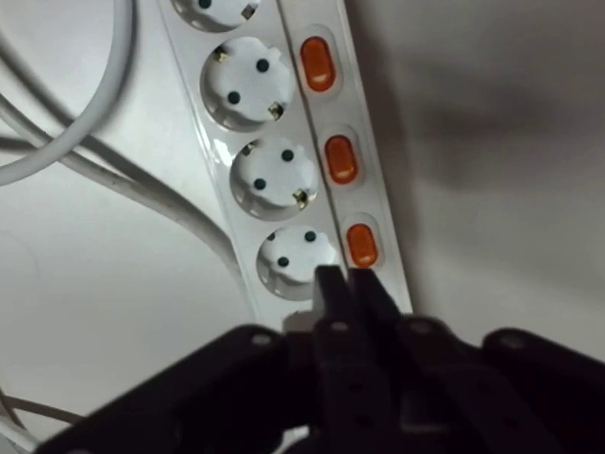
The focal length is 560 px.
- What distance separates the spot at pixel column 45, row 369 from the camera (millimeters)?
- Its depth is about 327 mm.
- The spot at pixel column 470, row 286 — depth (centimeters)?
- The camera is 31.5 cm from the spot at pixel column 470, row 286.
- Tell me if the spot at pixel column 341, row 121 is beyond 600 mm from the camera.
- nope
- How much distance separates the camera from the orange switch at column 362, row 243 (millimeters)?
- The camera is 262 mm from the orange switch at column 362, row 243.
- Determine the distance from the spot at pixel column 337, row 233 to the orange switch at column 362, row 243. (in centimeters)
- Around 1.2 cm.
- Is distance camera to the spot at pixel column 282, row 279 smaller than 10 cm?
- nope
